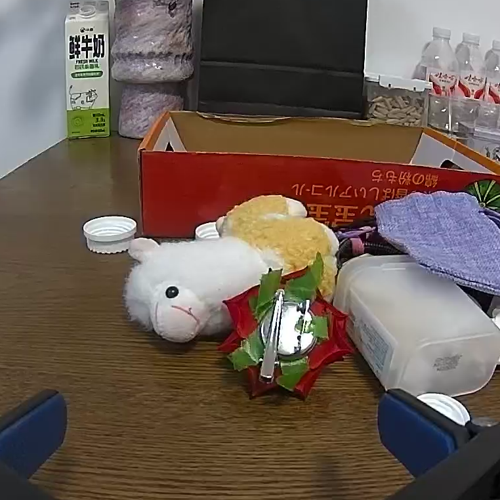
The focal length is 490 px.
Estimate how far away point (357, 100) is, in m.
0.72
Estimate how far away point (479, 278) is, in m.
0.25
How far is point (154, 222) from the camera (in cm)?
39.2
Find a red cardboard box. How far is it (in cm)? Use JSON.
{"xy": [199, 163], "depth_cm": 36.8}
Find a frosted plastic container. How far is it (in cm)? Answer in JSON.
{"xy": [415, 326], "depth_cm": 22.1}
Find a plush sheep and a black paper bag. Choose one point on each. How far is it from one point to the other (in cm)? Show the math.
Plush sheep: pixel (178, 285), depth: about 25.1 cm
Black paper bag: pixel (283, 15), depth: about 67.6 cm
Difference across the image: about 41.7 cm
Depth difference = 67.6 - 25.1 = 42.5 cm
Distance = sqrt(difference across the image^2 + depth difference^2) = sqrt(41.7^2 + 42.5^2) = 59.5 cm
